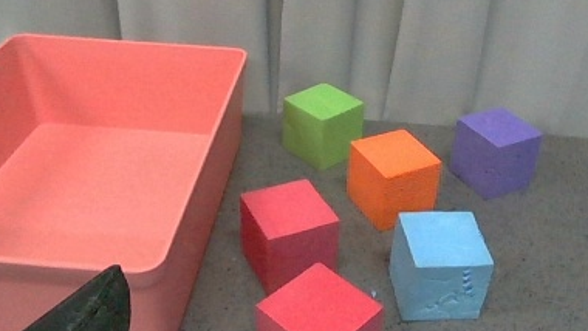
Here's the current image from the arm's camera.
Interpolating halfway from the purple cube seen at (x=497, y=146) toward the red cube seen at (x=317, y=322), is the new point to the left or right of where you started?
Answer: left
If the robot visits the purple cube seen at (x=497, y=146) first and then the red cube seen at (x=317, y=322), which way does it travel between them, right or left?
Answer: left
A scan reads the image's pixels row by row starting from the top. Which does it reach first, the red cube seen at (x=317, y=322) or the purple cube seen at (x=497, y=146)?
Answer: the purple cube
